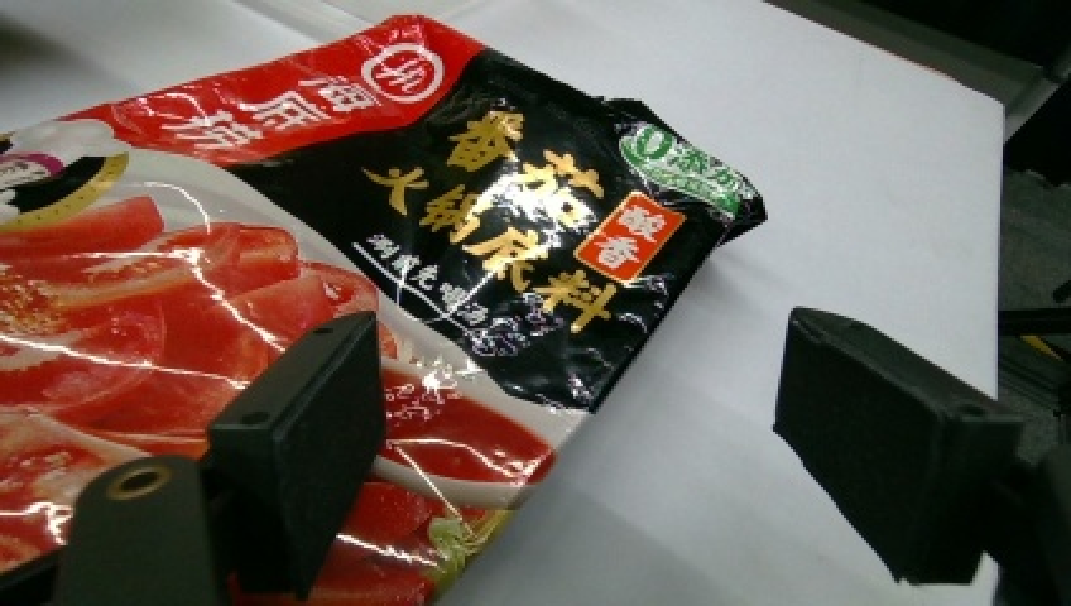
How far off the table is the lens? 12.1 centimeters
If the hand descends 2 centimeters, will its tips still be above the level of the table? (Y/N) Y
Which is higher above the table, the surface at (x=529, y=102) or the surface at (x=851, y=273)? the surface at (x=529, y=102)
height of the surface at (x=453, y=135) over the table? 2.8 centimeters
